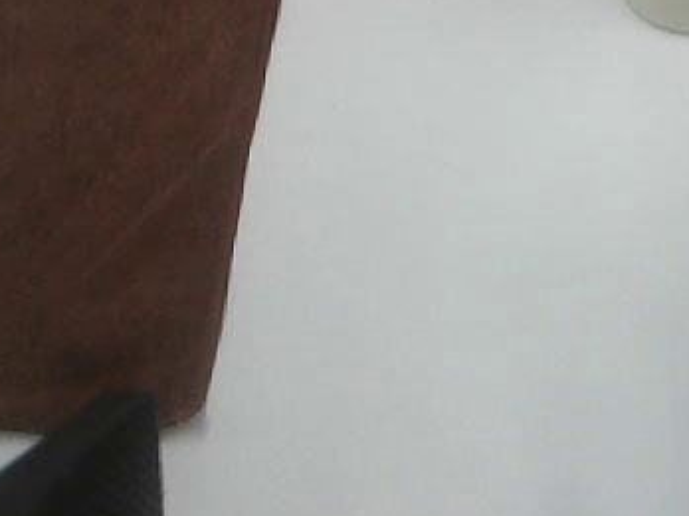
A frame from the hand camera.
[INFO] the point at [533, 14] camera depth: 45.3 cm.
[INFO] depth margin the point at [12, 78] over the point at [573, 481]: 11.3 cm.
[INFO] the point at [668, 161] vs the point at [129, 445] closest: The point at [129, 445].
[INFO] the point at [478, 16] farther than the point at [525, 360] by: 8.2 cm.
